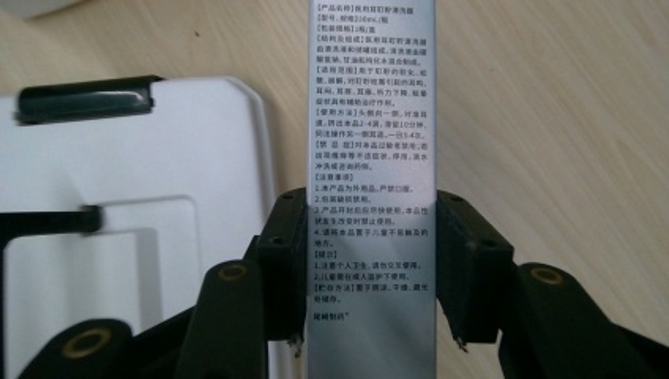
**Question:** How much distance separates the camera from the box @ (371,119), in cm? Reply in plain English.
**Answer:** Seen from the camera, the box @ (371,119) lies at a depth of 7.8 cm.

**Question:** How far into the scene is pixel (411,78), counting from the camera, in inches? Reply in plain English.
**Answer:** The depth of pixel (411,78) is 3.2 in.

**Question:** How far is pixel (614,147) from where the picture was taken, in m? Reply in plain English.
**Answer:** The estimated depth of pixel (614,147) from the camera is 0.212 m.

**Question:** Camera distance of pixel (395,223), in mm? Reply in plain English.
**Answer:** The z-distance from the camera to pixel (395,223) is 78 mm.

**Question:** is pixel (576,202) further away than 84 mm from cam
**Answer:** Yes

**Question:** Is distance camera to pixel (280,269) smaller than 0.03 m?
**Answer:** No

